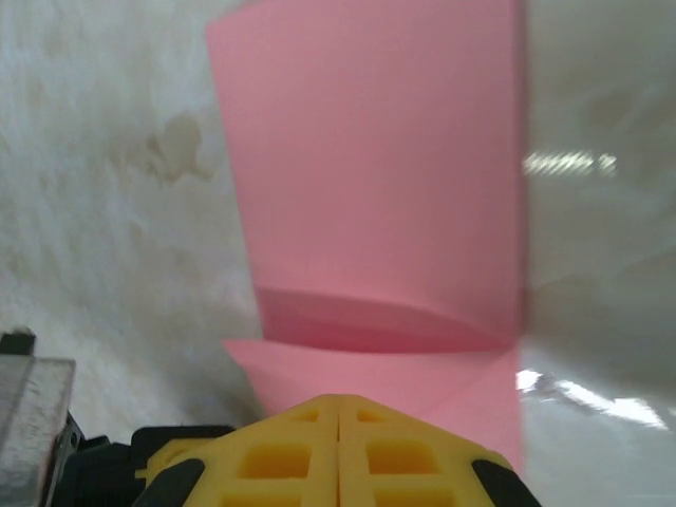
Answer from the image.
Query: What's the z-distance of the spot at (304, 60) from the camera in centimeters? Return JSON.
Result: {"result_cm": 12.5}
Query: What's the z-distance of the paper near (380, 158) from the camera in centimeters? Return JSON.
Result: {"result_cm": 11.7}
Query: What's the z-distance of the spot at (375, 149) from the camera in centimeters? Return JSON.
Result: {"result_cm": 11.8}
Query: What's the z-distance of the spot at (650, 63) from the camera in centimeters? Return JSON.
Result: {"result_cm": 7.9}
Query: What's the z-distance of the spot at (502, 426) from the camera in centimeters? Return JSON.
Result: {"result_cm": 11.3}
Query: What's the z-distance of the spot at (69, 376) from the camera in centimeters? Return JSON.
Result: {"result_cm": 10.5}
